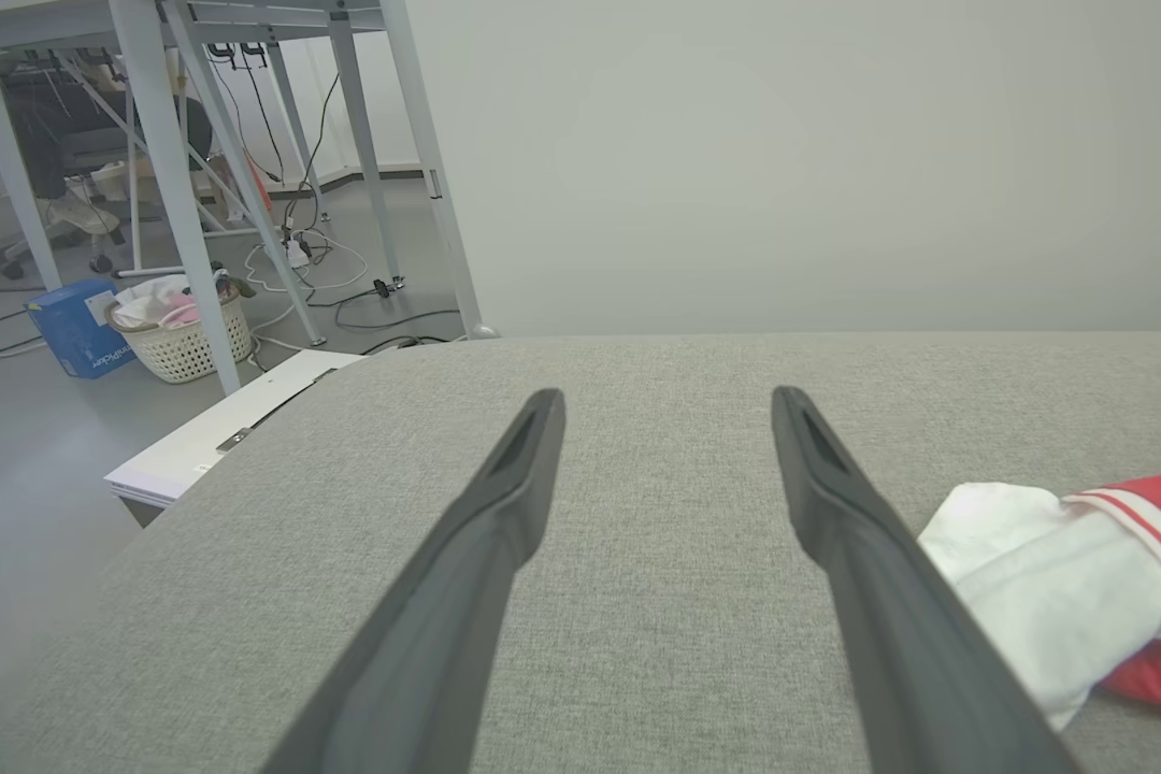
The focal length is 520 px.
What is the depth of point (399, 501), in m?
0.283
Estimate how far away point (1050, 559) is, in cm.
19.0
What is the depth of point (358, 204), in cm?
242.6
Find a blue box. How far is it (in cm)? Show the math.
Pixel: (90, 347)
Endpoints: (66, 286), (100, 376)
Span in the image = √((100 - 66)² + (376 - 286)²) = 96 px
True span ≈ 21.5 cm
Distance = focal length · true span / span in the image = 520 · 21.5 / 96 = 116.5 cm
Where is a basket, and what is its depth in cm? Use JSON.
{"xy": [171, 347], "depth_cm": 108.2}
